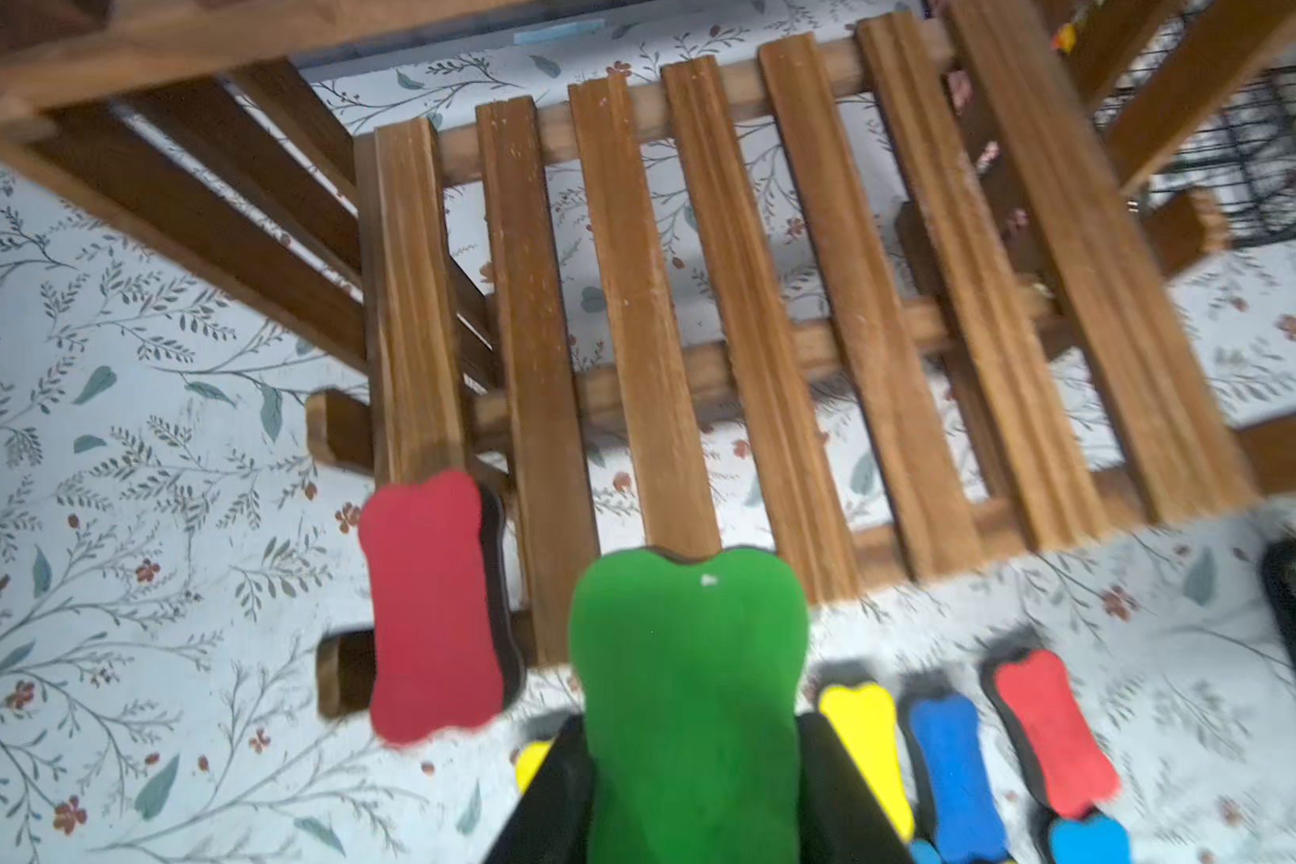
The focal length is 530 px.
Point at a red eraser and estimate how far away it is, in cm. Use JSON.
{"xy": [431, 605], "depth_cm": 15.0}
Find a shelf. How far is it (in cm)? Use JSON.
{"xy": [740, 296], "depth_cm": 19.4}
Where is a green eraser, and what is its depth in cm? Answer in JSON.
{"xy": [690, 705], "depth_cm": 8.4}
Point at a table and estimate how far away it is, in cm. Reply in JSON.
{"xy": [137, 460], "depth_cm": 34.9}
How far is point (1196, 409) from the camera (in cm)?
17.2
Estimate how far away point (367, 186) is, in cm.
21.2
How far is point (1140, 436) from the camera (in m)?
0.171
